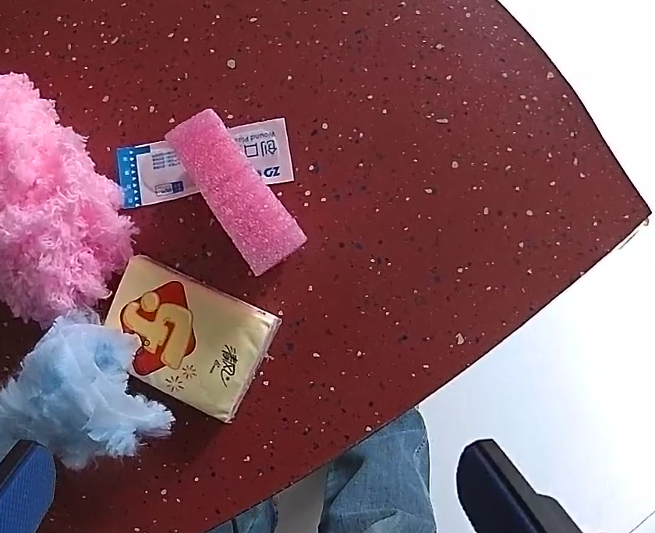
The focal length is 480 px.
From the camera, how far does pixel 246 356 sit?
21.9 centimetres

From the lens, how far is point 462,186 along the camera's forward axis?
0.782ft

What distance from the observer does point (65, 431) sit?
177 millimetres

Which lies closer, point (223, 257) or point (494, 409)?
point (223, 257)

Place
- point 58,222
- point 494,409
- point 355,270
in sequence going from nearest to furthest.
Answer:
1. point 58,222
2. point 355,270
3. point 494,409

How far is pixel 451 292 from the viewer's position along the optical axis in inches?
9.33

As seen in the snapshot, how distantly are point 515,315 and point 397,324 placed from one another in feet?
0.211

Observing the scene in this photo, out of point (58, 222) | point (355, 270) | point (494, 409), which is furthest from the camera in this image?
point (494, 409)

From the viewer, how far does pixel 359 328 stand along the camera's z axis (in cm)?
23.5

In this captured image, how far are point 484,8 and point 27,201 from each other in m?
0.267

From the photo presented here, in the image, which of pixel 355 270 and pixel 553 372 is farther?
pixel 553 372

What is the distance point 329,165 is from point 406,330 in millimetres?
91

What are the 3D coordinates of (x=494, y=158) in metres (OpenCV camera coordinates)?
(0.089, -0.058, 0.239)

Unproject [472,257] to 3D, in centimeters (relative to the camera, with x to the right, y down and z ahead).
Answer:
(7.5, -0.6, 23.9)

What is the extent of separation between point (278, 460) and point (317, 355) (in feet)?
0.193

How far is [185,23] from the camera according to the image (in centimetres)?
24.0

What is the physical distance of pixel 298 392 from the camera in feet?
0.767

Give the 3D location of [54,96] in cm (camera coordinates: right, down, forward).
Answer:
(-15.7, -10.6, 23.9)

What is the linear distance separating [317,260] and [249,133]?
0.244ft

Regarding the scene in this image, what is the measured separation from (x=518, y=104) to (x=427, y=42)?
0.195 ft

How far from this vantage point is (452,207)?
9.38 inches

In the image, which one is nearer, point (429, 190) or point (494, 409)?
point (429, 190)

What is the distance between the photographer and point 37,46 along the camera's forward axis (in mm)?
239
